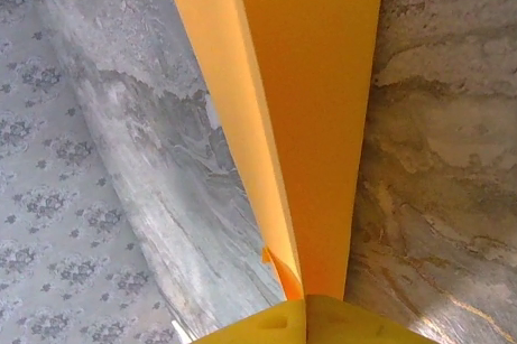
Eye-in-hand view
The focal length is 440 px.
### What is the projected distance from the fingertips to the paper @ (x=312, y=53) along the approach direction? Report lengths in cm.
2.7 centimetres

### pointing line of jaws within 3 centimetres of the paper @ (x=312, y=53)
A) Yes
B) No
B)

